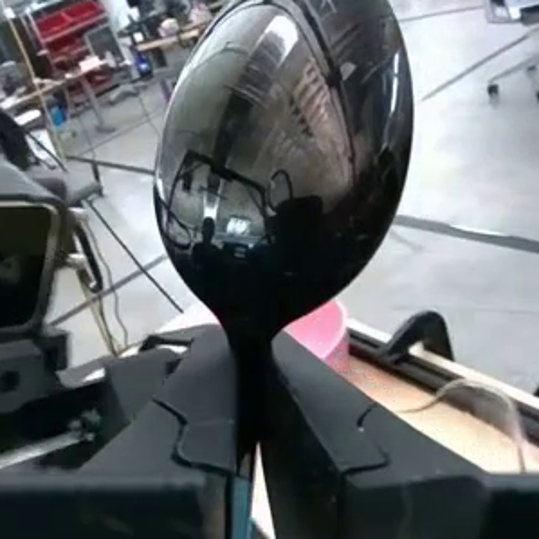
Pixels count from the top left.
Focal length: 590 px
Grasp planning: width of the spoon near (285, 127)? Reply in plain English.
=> The spoon near (285, 127) is approximately 5 cm in width.
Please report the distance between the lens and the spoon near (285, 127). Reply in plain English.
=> From the viewpoint of this photo, the spoon near (285, 127) is 9 cm away.
